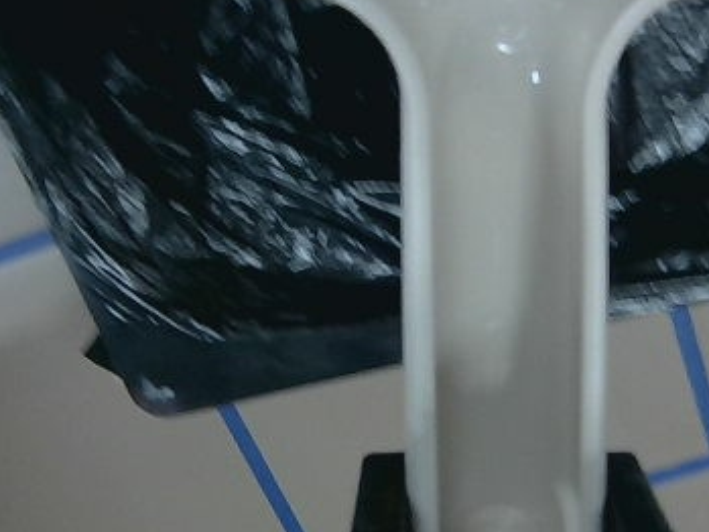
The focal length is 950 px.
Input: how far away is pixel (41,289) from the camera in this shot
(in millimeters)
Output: 486mm
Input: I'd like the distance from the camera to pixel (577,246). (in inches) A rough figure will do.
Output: 6in
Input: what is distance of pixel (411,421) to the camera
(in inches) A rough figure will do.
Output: 6in
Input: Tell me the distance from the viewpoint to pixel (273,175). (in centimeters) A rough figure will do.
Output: 37cm
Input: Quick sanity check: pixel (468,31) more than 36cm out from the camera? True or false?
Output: false
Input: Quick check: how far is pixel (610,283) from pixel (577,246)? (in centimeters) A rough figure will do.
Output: 23cm
